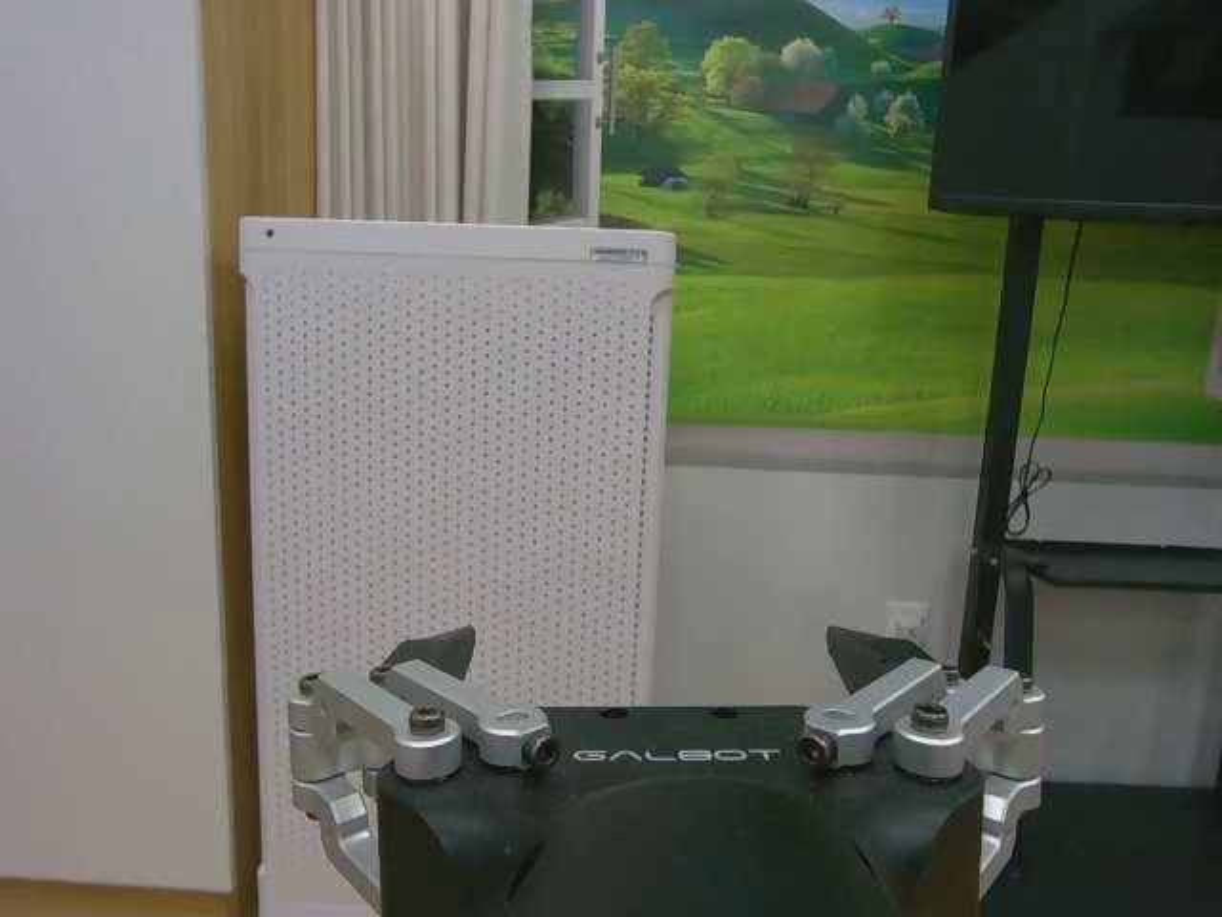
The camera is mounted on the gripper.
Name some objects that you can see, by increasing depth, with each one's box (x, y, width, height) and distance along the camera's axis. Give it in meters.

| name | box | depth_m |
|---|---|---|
| white perforated panel | [242, 222, 430, 693] | 0.986 |
| black television | [930, 0, 292, 220] | 1.121 |
| beige curtain | [317, 0, 214, 224] | 1.272 |
| black metal tv stand | [959, 214, 263, 460] | 1.299 |
| black cable | [1006, 222, 79, 315] | 1.463 |
| white wall socket | [886, 600, 44, 50] | 1.516 |

